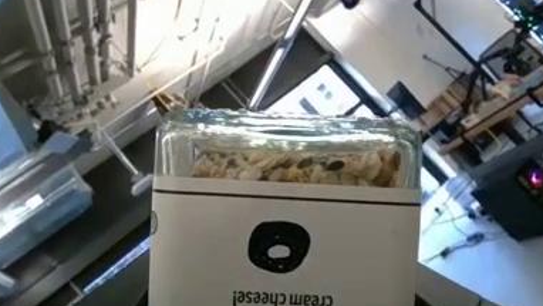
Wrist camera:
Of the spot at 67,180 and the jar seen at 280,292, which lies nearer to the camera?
the jar seen at 280,292
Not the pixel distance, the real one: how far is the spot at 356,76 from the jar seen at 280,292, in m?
~5.24m
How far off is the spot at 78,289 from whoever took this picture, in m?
~4.48m
